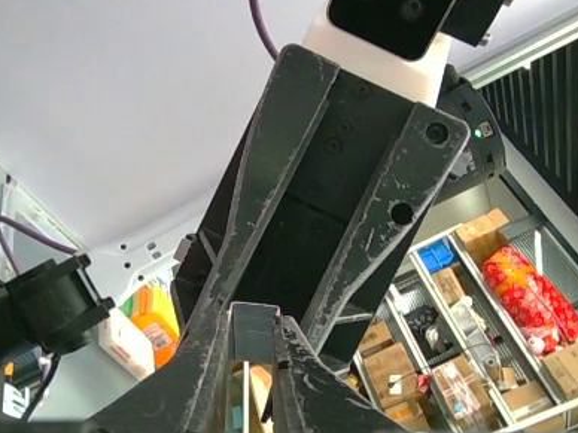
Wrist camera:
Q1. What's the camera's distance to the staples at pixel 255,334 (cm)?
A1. roughly 14.8 cm

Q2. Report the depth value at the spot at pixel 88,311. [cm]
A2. roughly 53.0 cm

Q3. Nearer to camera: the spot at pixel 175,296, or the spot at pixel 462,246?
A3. the spot at pixel 175,296

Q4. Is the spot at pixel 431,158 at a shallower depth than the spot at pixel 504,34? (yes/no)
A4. yes

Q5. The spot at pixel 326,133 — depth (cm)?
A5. roughly 22.2 cm

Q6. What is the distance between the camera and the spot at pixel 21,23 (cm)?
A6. roughly 67.7 cm

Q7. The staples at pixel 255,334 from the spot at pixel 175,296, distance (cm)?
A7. roughly 7.0 cm

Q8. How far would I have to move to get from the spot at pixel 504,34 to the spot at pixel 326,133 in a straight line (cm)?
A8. roughly 80.2 cm

